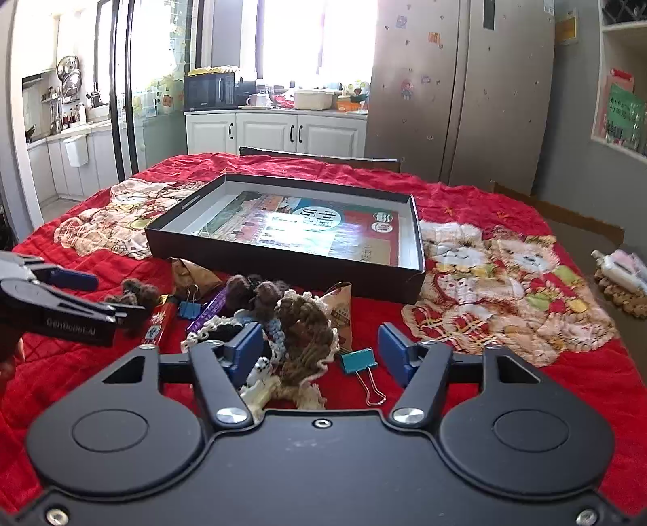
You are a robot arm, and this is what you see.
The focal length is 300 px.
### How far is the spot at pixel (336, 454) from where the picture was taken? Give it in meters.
0.046 m

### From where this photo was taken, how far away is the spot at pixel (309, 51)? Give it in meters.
1.949 m

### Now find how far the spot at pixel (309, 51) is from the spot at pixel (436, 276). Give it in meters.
2.278 m

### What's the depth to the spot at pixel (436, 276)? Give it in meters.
0.335 m

